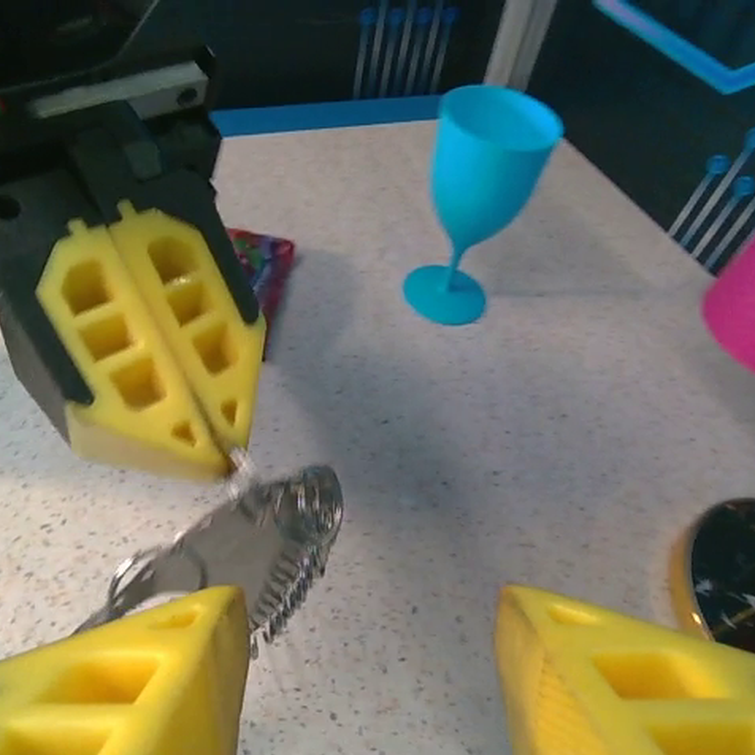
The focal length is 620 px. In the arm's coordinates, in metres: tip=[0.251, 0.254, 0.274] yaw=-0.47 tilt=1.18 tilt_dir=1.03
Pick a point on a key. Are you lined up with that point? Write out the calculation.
Key: at (278, 540)
Where the gripper would land, going straight down: below the picture
Gap right in the picture ≈ -0.015 m
Gap up in the picture ≈ 0.038 m
Picture right, in the arm's axes = (cos(yaw), sin(yaw)) = (cos(-0.47), sin(-0.47)) = (0.892, -0.453)
Picture up, in the arm's axes = (-sin(yaw), cos(yaw)) = (0.453, 0.892)
Move = gap right × picture right + gap up × picture up = -0.015 × (0.892, -0.453) + 0.038 × (0.453, 0.892) = (0.004, 0.041) m
New position = tip + move = (0.251, 0.254) + (0.004, 0.041) = (0.255, 0.295) m
Length of the move = √(0.004² + 0.041²) = 0.041 m
Lined up (within 0.02 m)? 0.041 ≥ 0.02, so no
